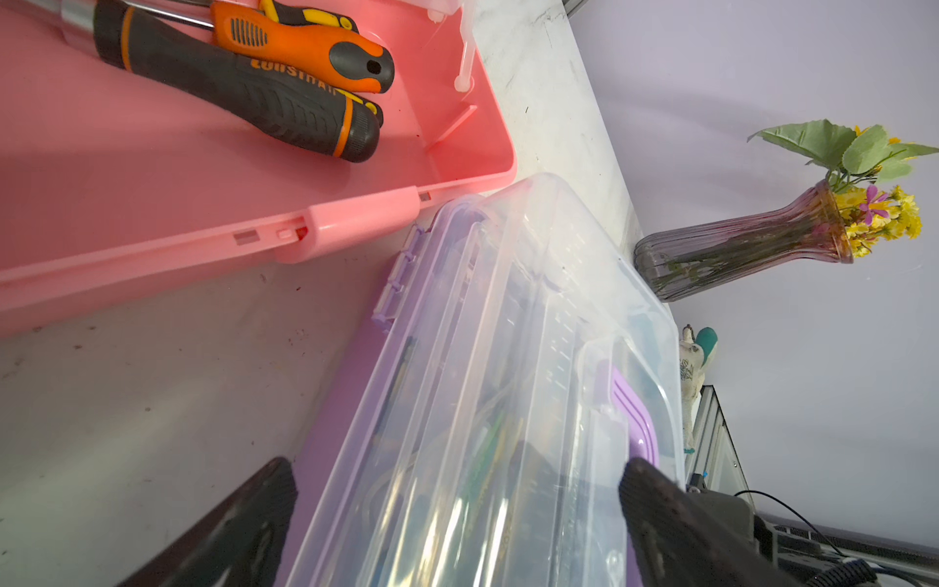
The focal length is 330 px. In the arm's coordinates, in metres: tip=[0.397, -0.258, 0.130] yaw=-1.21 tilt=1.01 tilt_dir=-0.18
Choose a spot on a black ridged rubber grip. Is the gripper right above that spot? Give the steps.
Black ridged rubber grip: at (291, 104)
Where the gripper would land: (333, 448)
Gap right in the picture ≈ -0.055 m
Gap up in the picture ≈ 0.152 m
Picture right, in the arm's axes = (cos(yaw), sin(yaw)) = (cos(-1.21), sin(-1.21)) = (0.353, -0.936)
Picture up, in the arm's axes = (-sin(yaw), cos(yaw)) = (0.936, 0.353)
Move = gap right * picture right + gap up * picture up = -0.055 * (0.353, -0.936) + 0.152 * (0.936, 0.353) = (0.123, 0.105) m
Goal = tip + move = (0.397, -0.258) + (0.123, 0.105) = (0.520, -0.153) m
Length of the move = sqrt(0.123^2 + 0.105^2) = 0.162 m
Lined up (within 0.02 m)? 0.162 >= 0.02, so no
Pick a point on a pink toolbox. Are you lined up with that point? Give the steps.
Pink toolbox: at (151, 194)
Where the gripper would land: (333, 448)
Gap right in the picture ≈ -0.096 m
Gap up in the picture ≈ 0.102 m
Picture right, in the arm's axes = (cos(yaw), sin(yaw)) = (cos(-1.21), sin(-1.21)) = (0.353, -0.936)
Picture up, in the arm's axes = (-sin(yaw), cos(yaw)) = (0.936, 0.353)
Move = gap right * picture right + gap up * picture up = -0.096 * (0.353, -0.936) + 0.102 * (0.936, 0.353) = (0.062, 0.126) m
Goal = tip + move = (0.397, -0.258) + (0.062, 0.126) = (0.459, -0.132) m
Length of the move = sqrt(0.062^2 + 0.126^2) = 0.140 m
Lined up (within 0.02 m)? 0.140 >= 0.02, so no
